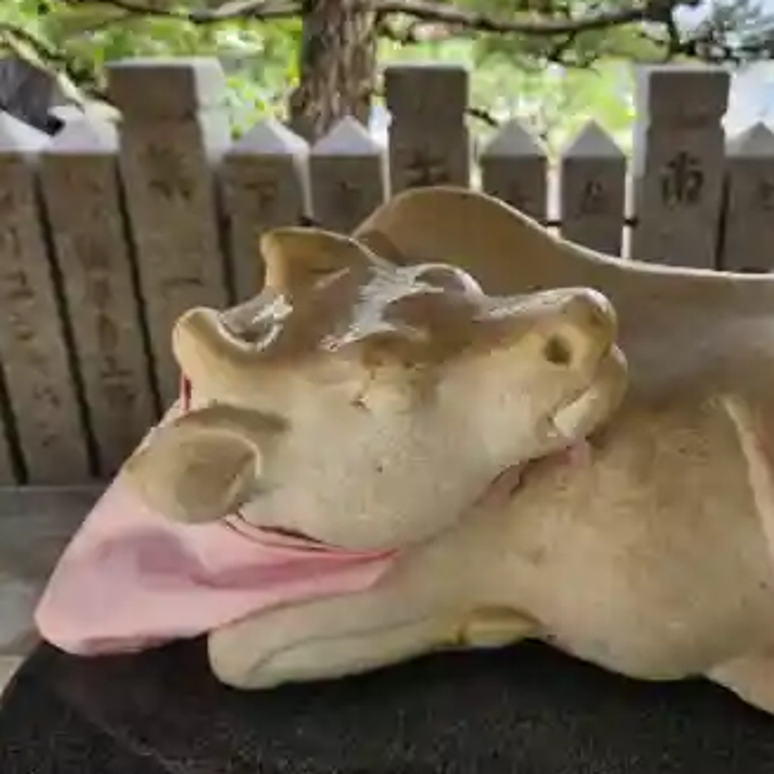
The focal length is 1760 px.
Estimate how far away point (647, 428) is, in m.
1.954
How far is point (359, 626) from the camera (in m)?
2.014
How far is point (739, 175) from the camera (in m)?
3.822
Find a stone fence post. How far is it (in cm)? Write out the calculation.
Position in the image: (97, 284)
Endpoints: (74, 119), (121, 463)
Size in the image = sqrt((121 - 74)^2 + (463 - 119)^2) = 347 px
Actual size ≈ 74.6 cm
Depth = focal length * actual size / size in the image = 1760 * 74.6 / 347 = 378.4 cm
